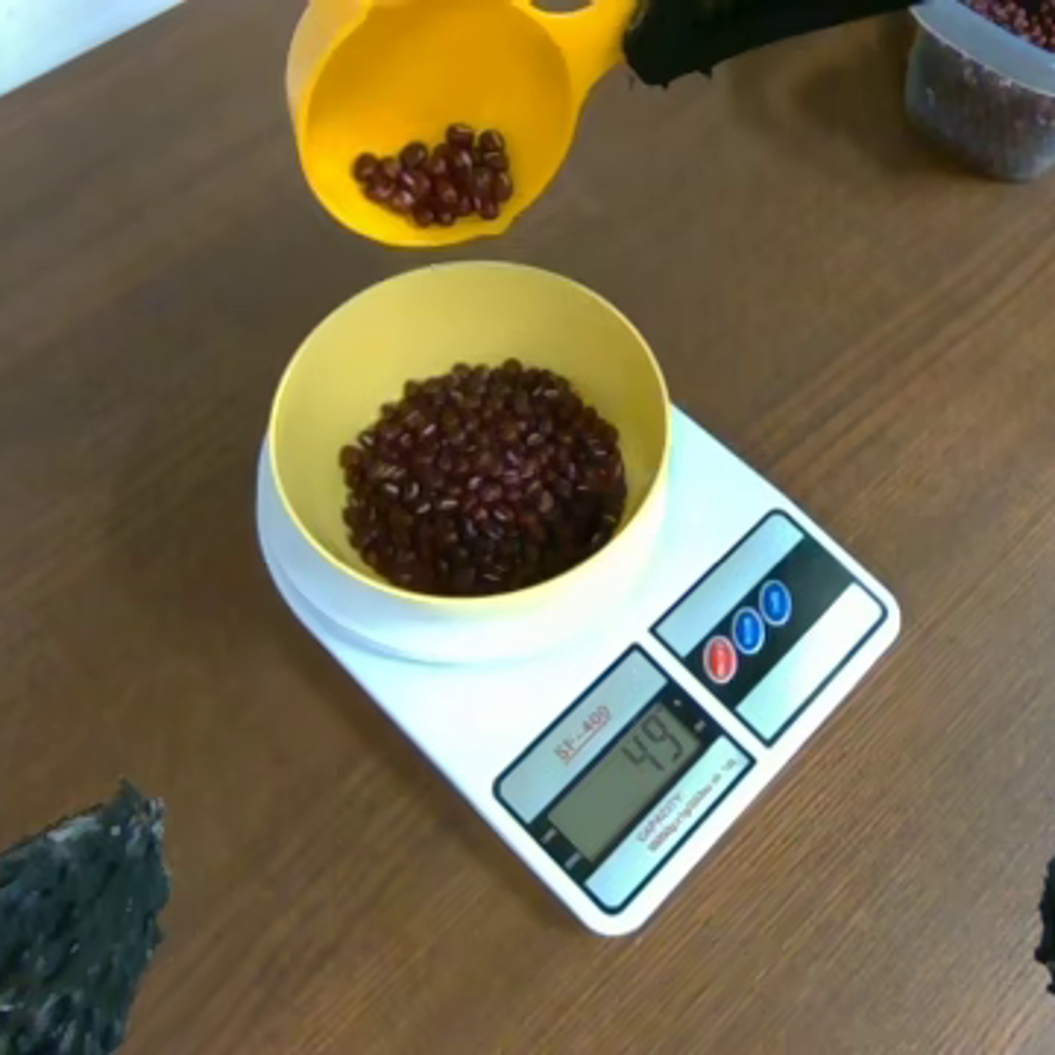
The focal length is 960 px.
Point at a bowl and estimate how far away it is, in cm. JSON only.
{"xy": [458, 312], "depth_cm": 32.1}
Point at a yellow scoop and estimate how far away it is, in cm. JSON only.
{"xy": [405, 68], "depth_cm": 21.1}
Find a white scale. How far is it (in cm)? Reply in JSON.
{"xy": [608, 742], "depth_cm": 30.8}
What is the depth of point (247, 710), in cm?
33.0
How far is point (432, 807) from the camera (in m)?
0.32
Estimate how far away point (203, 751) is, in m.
0.32
